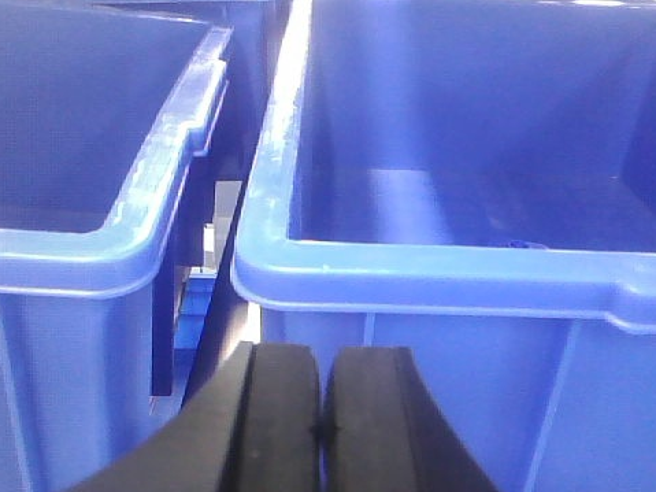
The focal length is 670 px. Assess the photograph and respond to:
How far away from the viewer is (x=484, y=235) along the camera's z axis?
570 mm

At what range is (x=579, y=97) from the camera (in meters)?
0.638

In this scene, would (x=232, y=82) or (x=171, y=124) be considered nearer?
(x=171, y=124)

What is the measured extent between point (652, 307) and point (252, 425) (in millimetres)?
152

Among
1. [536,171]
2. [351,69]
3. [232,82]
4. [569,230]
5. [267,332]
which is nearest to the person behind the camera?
[267,332]

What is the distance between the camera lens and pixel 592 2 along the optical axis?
60.5cm

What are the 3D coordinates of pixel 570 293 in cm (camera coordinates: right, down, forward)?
(7.4, 1.5, 21.0)

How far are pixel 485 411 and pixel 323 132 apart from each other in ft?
1.433

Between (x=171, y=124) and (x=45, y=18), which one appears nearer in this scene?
(x=171, y=124)

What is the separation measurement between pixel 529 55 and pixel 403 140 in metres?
0.135

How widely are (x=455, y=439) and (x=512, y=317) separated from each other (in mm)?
133

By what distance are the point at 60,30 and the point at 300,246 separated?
1.204 ft

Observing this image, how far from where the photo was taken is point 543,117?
2.122 ft

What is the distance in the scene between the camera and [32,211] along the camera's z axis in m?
0.544

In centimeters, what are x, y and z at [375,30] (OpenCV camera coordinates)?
(4.3, -19.4, 60.8)

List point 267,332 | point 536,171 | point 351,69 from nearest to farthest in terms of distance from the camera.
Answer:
point 267,332
point 351,69
point 536,171

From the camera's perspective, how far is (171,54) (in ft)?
1.637

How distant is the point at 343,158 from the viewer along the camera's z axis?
0.664 metres

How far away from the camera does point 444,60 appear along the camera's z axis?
62.2cm

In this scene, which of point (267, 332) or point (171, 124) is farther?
point (171, 124)

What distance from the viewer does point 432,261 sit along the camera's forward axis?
0.692 ft

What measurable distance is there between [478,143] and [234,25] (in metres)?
0.272

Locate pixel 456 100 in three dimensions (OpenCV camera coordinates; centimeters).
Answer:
(12.1, -13.7, 63.9)
